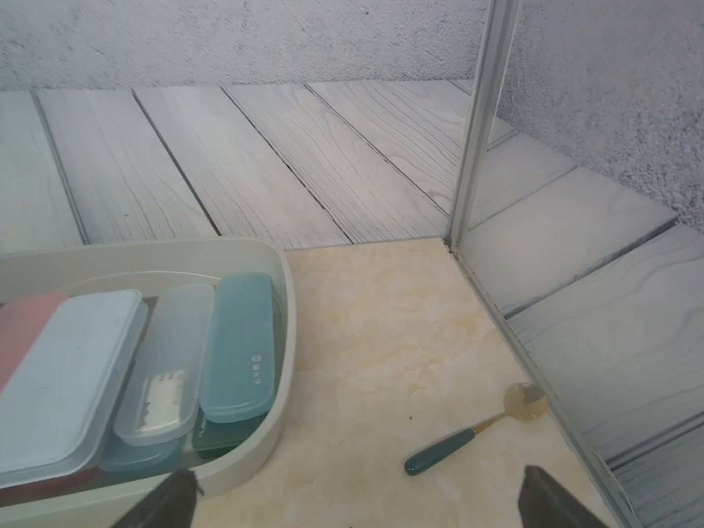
**Question:** Would you say the spot at (106, 425) or the spot at (347, 300) is farther from the camera?
**Answer:** spot at (347, 300)

**Question:** Work out how far the spot at (689, 496) is from the camera's viewpoint. Measure in centimetres. No need to be exact. Number only.
**Answer:** 28

**Question:** Report the point-to-point distance between the spot at (407, 204) and the spot at (122, 367). Measure in centimetres. No need to be exact. Number only.
**Answer:** 47

**Question:** Estimate the distance that separates the spot at (106, 425) and the spot at (525, 175). Measure in centimetres. No need to be exact. Number only.
**Answer:** 67

**Question:** From where this photo was taken, how far away is the spot at (407, 204)? Measure in centimetres. No need to be exact. Number only.
**Answer:** 61

**Question:** Estimate the distance from the camera to the spot at (525, 175). Measure in centimetres. No need to be exact. Number only.
**Answer:** 59

